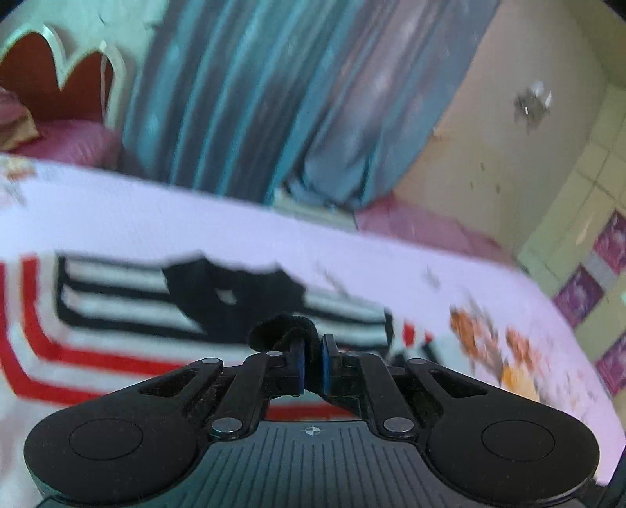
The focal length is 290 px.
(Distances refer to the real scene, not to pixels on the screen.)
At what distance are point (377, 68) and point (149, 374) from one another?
147.6cm

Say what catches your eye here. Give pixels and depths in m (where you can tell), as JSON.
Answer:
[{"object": "flowered bedspread", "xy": [195, 223], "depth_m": 0.366}, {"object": "tiled wall", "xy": [587, 234]}]

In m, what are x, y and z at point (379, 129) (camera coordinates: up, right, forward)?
(0.708, 0.336, 1.329)

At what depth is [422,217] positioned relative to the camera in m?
1.654

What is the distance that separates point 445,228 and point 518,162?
909mm

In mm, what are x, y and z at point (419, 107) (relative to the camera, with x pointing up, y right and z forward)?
(836, 550, 1267)

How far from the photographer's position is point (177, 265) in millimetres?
287

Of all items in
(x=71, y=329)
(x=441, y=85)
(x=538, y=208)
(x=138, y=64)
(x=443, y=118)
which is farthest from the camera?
(x=538, y=208)

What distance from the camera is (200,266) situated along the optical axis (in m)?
0.301

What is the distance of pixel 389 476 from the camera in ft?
0.144

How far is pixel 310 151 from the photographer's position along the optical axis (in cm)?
132.9

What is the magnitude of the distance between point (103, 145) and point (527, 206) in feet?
9.752

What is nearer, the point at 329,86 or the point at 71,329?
the point at 71,329

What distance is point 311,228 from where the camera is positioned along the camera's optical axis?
1.560 ft

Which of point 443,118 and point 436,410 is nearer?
point 436,410

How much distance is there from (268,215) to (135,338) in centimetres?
29.6

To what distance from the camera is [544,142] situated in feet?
5.263

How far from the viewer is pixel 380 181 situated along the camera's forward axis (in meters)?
1.470
